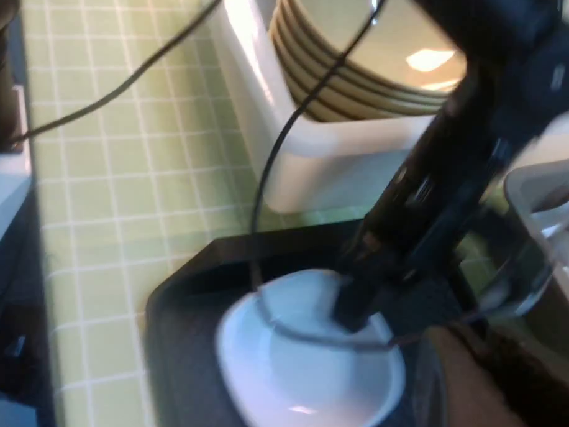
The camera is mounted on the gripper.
Can you tell how far the surface at [303, 329] is from the camera? In m, please. Round it. Number only.
Answer: 0.47
Tell me the distance between the surface at [130, 234] and the surface at [186, 82]. In m, please. Round it. Number only.
Answer: 0.20
closest to cam between the surface at [99, 63] and the surface at [315, 286]?
Answer: surface at [315, 286]
what is distance of the surface at [186, 82] to the camera
In m, please. Round it. Number only.
Answer: 0.62
